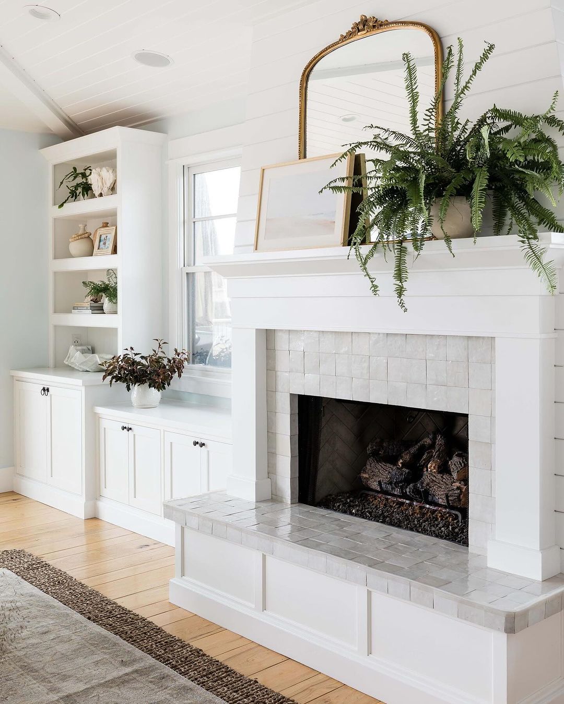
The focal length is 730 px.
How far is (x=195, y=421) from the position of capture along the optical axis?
3.98 meters

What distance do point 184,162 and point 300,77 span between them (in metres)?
1.62

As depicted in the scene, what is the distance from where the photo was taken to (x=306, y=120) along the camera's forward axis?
3.11 meters

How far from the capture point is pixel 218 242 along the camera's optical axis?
4492 mm

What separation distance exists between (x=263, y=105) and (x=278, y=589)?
82.5 inches

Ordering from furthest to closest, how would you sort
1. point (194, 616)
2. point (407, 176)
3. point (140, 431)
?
point (140, 431) → point (194, 616) → point (407, 176)

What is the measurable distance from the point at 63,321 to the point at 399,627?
3.57m

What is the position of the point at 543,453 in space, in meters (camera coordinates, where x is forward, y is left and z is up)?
(2.35, -0.84, -0.33)

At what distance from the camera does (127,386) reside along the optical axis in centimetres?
447

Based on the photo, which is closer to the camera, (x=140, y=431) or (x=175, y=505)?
(x=175, y=505)

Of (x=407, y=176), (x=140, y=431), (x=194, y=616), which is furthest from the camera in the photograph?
(x=140, y=431)

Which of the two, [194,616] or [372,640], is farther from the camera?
[194,616]

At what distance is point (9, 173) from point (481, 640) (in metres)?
4.38

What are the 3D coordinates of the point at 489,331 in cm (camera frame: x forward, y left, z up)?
(245, -69, 7)

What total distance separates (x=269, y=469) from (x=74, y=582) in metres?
1.11

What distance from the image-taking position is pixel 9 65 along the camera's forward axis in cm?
425

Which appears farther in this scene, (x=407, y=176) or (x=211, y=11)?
(x=211, y=11)

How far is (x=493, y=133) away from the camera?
2385 mm

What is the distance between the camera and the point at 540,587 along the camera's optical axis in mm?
2291

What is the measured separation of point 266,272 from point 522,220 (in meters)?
1.23

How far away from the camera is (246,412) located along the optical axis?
11.0ft

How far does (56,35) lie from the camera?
3.85m

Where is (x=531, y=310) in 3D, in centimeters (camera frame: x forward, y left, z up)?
(232, -79, 13)
